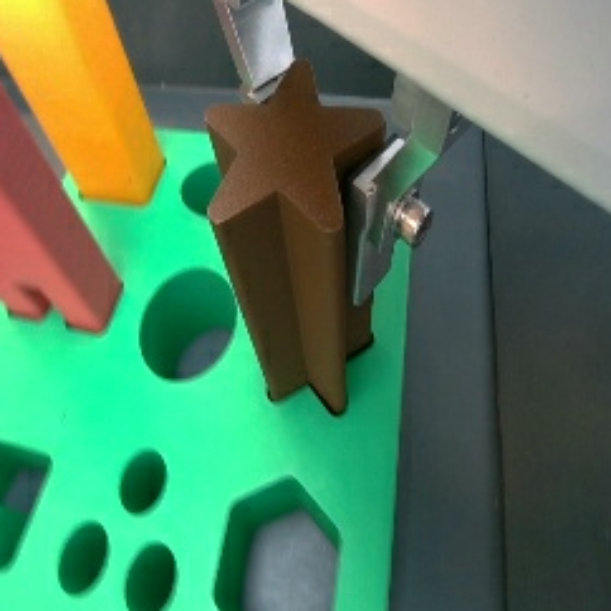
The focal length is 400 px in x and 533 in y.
farther from viewpoint point [589, 220] vs point [46, 183]: point [589, 220]
farther from viewpoint point [253, 506] vs point [193, 89]: point [193, 89]
farther from viewpoint point [488, 109] vs point [541, 528]: point [541, 528]
estimated depth of point [294, 488]: 183 millimetres
dist point [46, 183] to point [253, 506]: 140 millimetres
